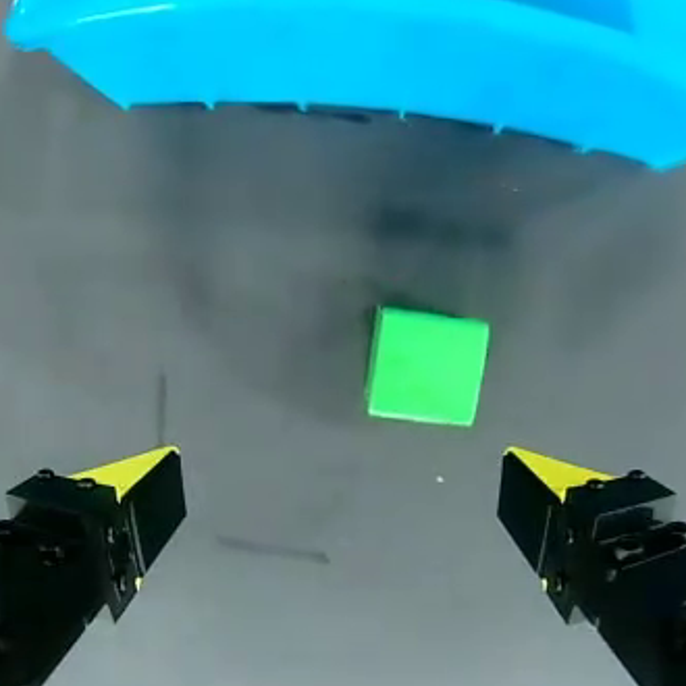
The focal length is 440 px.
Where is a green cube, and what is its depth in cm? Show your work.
Pixel: (429, 358)
Opposite edges: (370, 360), (482, 374)
Span in the image = sqrt((482 - 370)^2 + (374 - 360)^2) = 113 px
True span: about 3.1 cm
Distance = focal length * true span / span in the image = 440 * 3.1 / 113 = 12.1 cm
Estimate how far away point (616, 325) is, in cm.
14.5
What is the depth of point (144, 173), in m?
0.147
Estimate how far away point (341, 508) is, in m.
0.146
